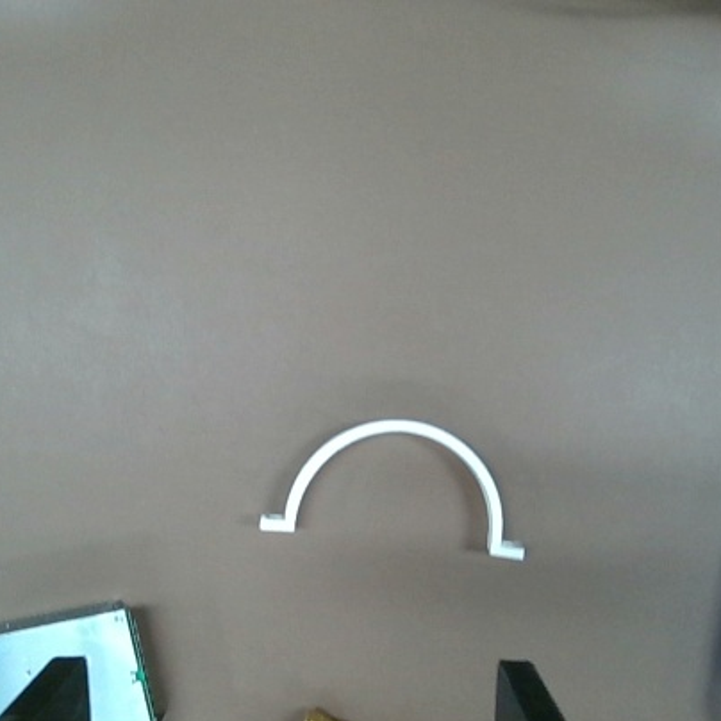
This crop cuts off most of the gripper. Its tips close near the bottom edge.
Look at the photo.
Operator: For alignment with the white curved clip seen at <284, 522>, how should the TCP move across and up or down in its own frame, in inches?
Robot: Go 1.1 in to the left and 1.2 in down.
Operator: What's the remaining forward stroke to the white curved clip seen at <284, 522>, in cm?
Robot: Roughly 34.2 cm ahead of the tips.
